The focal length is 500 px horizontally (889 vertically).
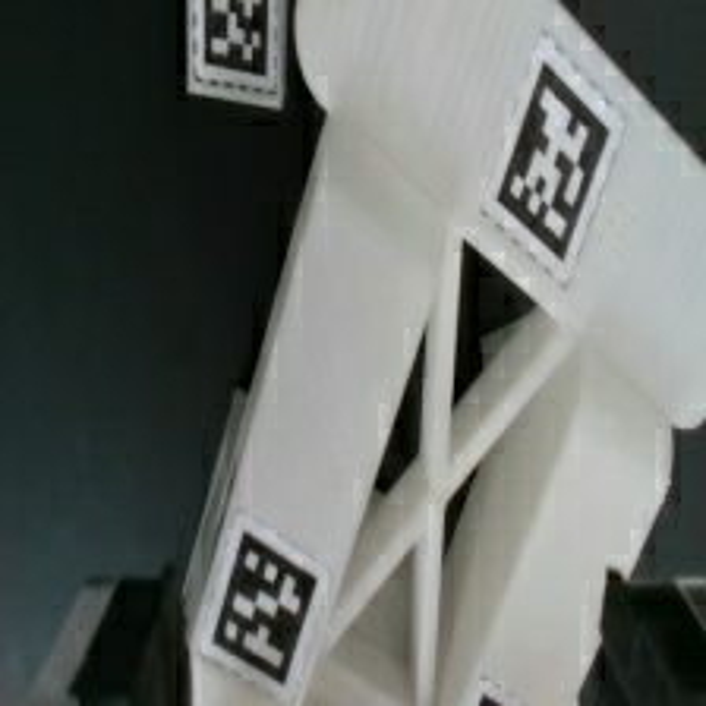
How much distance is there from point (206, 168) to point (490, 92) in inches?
4.90

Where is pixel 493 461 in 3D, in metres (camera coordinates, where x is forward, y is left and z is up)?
(0.149, -0.040, -0.019)

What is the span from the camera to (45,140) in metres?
0.190

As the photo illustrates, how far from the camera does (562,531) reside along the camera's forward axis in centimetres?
12.7

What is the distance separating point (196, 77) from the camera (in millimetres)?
163

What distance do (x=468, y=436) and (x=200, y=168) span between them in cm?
12.5

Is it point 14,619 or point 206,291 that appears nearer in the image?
point 206,291

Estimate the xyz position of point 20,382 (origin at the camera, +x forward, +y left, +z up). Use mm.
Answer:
(208, 141, -8)

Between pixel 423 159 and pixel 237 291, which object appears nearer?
pixel 423 159

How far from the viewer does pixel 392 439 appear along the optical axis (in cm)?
23.1

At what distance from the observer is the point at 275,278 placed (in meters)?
0.210

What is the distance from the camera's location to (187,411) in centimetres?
21.8

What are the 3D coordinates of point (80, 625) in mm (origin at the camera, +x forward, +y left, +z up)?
(73, 41, -23)

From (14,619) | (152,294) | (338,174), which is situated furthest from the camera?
(14,619)

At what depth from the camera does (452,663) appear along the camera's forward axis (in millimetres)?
144

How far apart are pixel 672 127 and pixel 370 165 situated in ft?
0.560

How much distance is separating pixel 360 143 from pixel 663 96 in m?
0.166

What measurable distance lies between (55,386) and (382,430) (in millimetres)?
163

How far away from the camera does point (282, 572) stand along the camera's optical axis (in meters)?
0.122

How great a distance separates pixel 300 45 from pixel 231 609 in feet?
0.252

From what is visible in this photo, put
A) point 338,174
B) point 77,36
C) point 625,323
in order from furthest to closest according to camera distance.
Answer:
point 77,36 → point 625,323 → point 338,174

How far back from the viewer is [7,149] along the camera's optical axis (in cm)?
18.9
